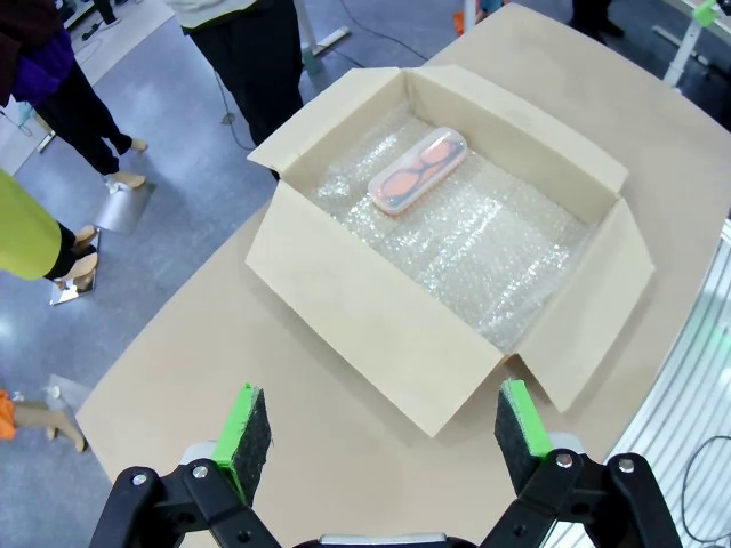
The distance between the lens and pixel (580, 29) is 1.907 m.
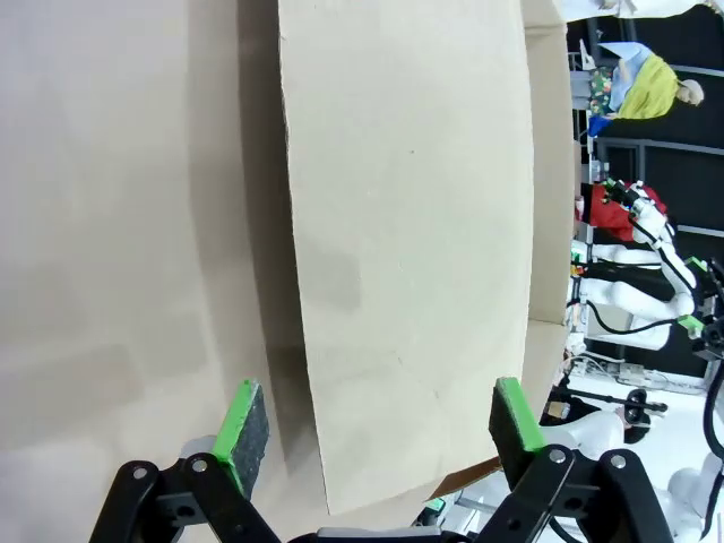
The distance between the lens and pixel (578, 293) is 1.816 m.
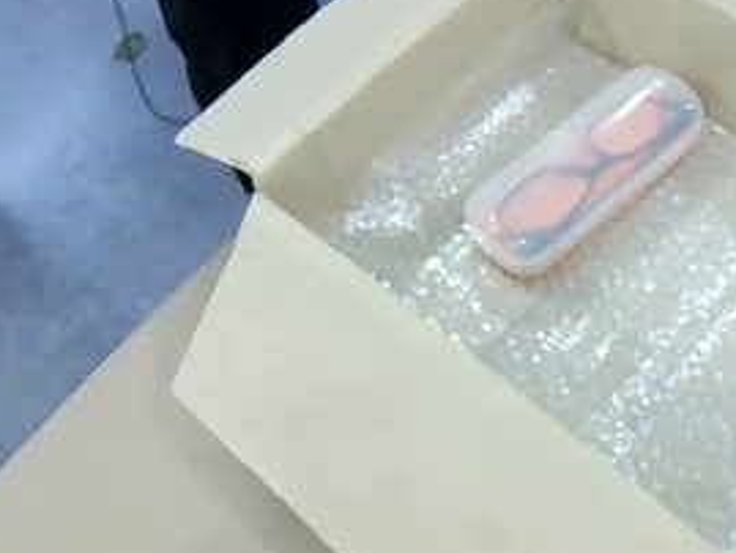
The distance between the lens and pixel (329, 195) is 0.590 m.
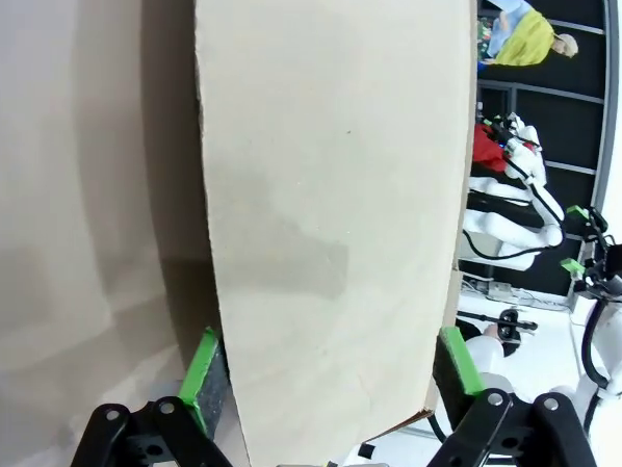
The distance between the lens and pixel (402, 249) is 0.166 m.
